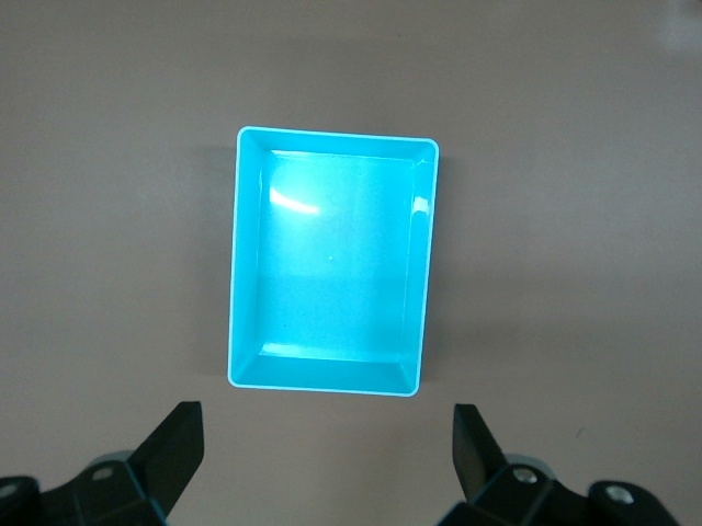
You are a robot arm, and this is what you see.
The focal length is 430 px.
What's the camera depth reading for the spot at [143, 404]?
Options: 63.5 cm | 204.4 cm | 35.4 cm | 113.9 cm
63.5 cm
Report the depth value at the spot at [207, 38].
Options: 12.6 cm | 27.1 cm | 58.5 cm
58.5 cm
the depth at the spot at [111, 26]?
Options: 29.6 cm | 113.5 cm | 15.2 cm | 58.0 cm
58.0 cm
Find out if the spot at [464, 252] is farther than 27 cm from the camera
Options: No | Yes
Yes
